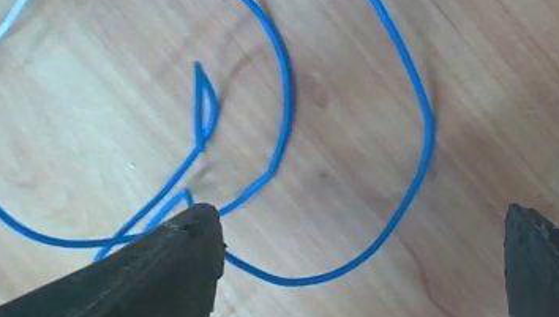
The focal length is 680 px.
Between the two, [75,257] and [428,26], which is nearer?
[428,26]

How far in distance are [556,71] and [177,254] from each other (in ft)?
0.274

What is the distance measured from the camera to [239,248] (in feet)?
0.624

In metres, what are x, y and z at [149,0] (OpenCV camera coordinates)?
(-0.031, -0.039, 0.173)

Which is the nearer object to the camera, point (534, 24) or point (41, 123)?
point (534, 24)

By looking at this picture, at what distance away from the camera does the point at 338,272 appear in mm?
177

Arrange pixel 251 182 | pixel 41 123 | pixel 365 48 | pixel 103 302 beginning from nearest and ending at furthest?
pixel 103 302 → pixel 365 48 → pixel 251 182 → pixel 41 123

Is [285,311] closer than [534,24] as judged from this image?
No

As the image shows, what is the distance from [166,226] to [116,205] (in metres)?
0.076

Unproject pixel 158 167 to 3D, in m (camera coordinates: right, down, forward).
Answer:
(-0.032, 0.002, 0.192)

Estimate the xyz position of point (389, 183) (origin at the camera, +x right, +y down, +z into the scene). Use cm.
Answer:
(2.7, 0.6, 16.2)

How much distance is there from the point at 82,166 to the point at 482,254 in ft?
0.379

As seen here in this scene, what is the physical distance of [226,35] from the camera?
16.7cm

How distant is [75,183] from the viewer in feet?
0.682

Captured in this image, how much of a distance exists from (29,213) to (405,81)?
131mm

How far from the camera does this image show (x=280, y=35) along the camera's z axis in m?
0.160

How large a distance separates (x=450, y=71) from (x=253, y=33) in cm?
4.8

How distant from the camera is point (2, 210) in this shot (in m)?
0.226

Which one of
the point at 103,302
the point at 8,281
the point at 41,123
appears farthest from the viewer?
the point at 8,281

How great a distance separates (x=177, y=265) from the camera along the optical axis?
0.407 ft

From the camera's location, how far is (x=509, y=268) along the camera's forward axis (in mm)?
132

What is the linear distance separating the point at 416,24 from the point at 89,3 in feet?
0.284

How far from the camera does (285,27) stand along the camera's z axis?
15.9 cm
